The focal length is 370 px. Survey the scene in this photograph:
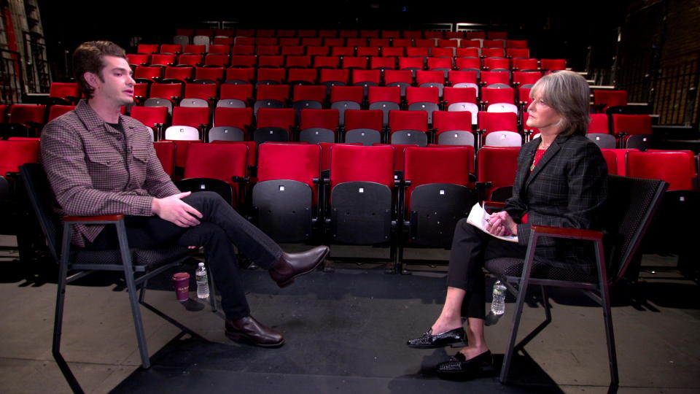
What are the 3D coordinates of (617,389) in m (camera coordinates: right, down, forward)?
(0.96, 0.69, 1.30)

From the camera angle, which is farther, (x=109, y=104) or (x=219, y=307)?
(x=219, y=307)

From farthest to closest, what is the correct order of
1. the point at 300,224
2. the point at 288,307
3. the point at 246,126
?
the point at 246,126, the point at 300,224, the point at 288,307

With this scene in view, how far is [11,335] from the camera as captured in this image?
1.58 m

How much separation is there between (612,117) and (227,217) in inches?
172

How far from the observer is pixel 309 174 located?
2.68 m

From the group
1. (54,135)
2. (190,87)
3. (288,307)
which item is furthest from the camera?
(190,87)

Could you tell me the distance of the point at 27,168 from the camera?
4.18 ft

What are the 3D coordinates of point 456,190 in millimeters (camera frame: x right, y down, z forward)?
(688, -45, 2354)

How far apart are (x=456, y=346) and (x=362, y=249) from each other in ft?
4.56

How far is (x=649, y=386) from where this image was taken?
1.32 meters

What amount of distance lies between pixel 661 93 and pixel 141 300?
27.8 feet

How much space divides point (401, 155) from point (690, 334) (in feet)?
6.47

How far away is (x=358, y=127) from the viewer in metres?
3.97

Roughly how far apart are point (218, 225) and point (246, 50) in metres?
6.51

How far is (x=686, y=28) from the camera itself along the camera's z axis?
609 cm

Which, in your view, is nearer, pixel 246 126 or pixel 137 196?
pixel 137 196

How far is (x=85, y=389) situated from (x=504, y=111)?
15.8 feet

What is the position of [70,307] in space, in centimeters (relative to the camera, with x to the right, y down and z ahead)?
(-141, 56, 184)

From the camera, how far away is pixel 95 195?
133cm

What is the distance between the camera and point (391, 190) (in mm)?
2463

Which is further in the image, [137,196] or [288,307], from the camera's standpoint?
[288,307]

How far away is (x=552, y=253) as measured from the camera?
1.31 m
